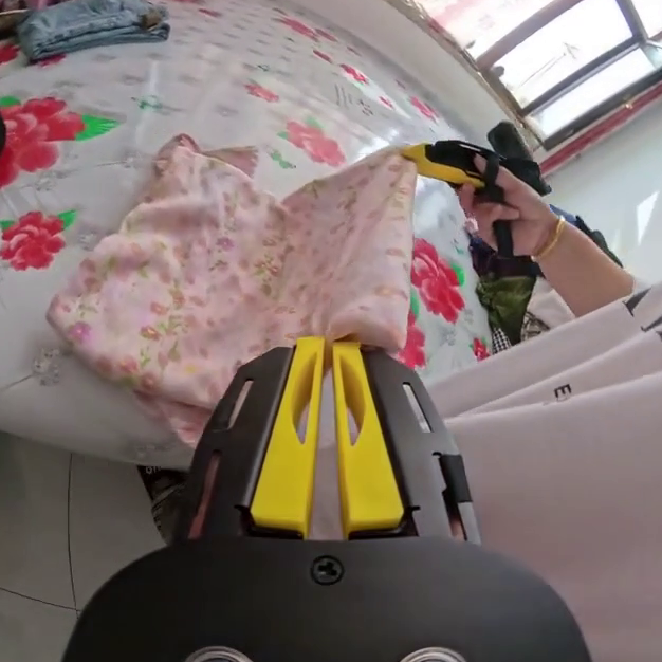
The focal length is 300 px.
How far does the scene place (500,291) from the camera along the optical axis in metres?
0.70

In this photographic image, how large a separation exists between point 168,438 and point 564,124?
288.2cm

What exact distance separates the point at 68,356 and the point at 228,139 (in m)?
0.41

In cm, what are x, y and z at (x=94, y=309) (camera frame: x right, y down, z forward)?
(-20.7, -2.0, 21.2)

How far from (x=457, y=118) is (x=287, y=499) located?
243.4 centimetres

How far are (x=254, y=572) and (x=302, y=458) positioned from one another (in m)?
0.03

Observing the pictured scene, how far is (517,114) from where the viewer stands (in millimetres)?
1728

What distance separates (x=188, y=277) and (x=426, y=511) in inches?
11.28

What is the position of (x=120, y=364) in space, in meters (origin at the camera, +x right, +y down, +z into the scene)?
(-0.175, 0.026, 0.210)

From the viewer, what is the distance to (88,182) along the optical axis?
261mm

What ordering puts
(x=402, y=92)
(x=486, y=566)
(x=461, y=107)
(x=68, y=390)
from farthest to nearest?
(x=461, y=107) → (x=402, y=92) → (x=68, y=390) → (x=486, y=566)

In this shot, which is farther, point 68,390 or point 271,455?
point 68,390

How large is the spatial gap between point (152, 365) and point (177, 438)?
73 millimetres

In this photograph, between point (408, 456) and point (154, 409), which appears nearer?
point (408, 456)

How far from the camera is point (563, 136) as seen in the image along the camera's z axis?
1.36 m

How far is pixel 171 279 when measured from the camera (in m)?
0.26

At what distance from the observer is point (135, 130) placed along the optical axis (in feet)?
1.05

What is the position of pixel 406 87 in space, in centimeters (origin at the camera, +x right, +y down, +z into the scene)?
(44.0, -143.5, 137.6)

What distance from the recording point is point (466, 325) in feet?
2.02

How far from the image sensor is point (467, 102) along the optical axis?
156.4 centimetres

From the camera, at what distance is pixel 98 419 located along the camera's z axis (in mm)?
207

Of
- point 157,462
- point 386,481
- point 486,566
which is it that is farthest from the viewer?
point 157,462

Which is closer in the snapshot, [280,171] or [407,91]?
[280,171]
